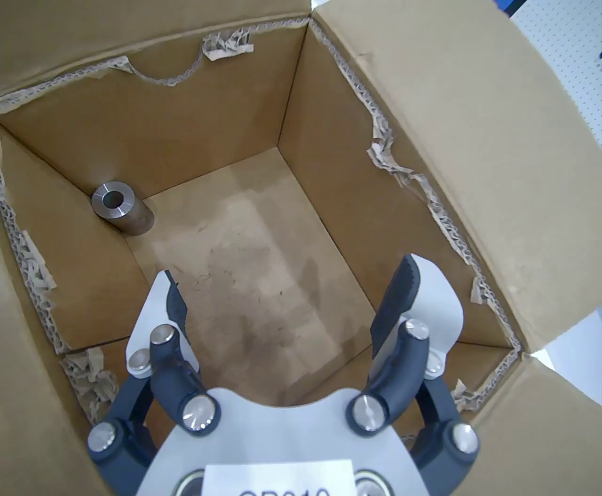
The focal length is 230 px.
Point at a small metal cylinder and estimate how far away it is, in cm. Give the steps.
Position in the image: (115, 202)
Endpoints: (113, 224), (133, 193)
Size in the image = √((133 - 113)² + (224 - 193)²) = 37 px
Real size ≈ 3.5 cm
Depth = focal length × real size / size in the image = 230 × 3.5 / 37 = 21.8 cm
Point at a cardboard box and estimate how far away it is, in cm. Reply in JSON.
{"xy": [283, 231], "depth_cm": 29.2}
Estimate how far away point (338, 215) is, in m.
0.270
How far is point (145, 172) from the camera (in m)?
0.228
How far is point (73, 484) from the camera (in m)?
0.085
